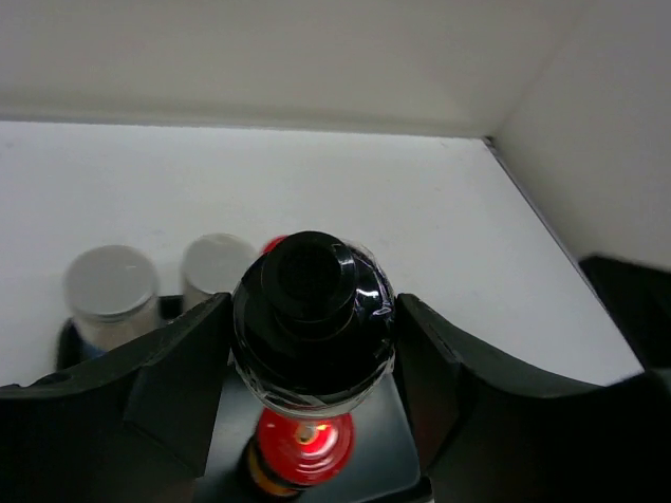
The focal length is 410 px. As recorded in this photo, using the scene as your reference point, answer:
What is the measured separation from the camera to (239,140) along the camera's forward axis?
2.063ft

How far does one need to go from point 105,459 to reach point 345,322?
6.8 centimetres

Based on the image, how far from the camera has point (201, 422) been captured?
11.3 cm

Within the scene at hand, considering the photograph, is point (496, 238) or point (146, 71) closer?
point (146, 71)

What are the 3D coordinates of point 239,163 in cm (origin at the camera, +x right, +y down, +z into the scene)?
(-14.0, -12.8, 59.7)

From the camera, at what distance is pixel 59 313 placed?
397 millimetres

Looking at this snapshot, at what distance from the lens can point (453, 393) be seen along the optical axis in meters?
0.081

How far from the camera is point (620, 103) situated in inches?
26.10

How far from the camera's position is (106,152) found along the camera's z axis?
1.761 ft

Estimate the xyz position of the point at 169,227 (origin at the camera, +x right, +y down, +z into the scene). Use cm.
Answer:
(-20.1, -2.9, 49.5)

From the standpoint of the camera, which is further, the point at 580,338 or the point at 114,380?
the point at 580,338

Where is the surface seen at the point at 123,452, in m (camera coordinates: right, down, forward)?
(-0.038, 0.036, 0.072)

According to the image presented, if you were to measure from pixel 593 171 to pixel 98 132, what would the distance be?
30.86 inches

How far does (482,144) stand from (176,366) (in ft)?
2.793

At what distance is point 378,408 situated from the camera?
1.430 feet

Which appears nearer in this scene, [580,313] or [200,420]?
[200,420]

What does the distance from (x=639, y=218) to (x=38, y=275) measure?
2.694 feet

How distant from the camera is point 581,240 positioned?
0.739 meters

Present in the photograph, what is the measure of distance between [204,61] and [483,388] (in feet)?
2.017

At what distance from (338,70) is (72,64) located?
0.368 m

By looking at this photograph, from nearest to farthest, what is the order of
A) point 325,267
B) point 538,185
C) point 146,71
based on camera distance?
point 325,267 < point 146,71 < point 538,185

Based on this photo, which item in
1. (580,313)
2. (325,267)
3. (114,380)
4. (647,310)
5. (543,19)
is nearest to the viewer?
(114,380)

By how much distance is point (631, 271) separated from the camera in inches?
9.50
